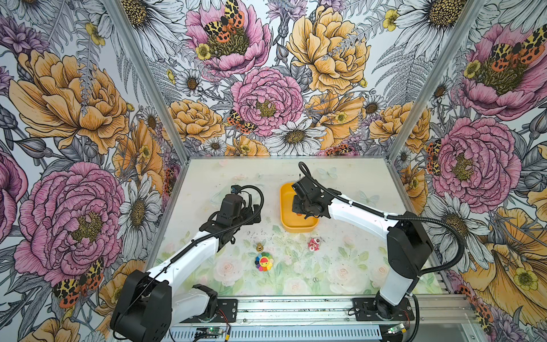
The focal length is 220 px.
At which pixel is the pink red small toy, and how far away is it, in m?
(313, 244), 0.864 m
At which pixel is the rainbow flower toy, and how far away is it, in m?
(264, 261), 0.851 m
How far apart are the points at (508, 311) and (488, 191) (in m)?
0.356
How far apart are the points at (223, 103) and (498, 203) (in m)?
1.094
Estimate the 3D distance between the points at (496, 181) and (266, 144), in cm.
94.1
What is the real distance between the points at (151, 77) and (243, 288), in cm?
92.6
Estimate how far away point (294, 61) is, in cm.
88.6
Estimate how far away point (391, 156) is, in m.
1.257
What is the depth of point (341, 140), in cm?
120.0
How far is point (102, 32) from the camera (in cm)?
69.1
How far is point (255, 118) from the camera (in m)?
1.081
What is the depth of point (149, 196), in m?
0.940
